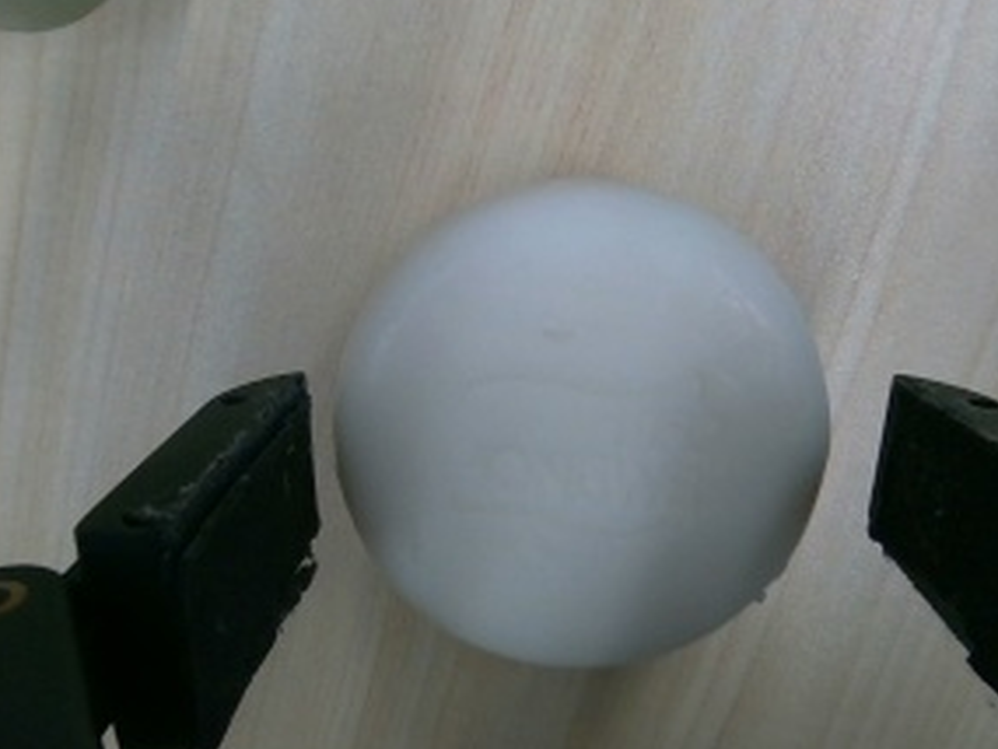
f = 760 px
What width must the gripper clear to close on the white ball, in inches? Number only.

2.3

